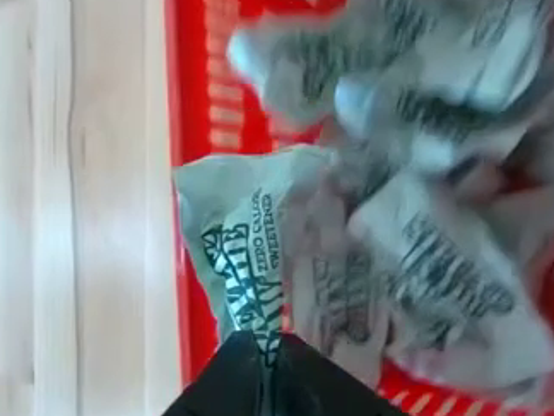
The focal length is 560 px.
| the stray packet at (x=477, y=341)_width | 33 millimetres. |
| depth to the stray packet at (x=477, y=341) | 137 millimetres. |
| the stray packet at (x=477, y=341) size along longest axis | 57 millimetres. |
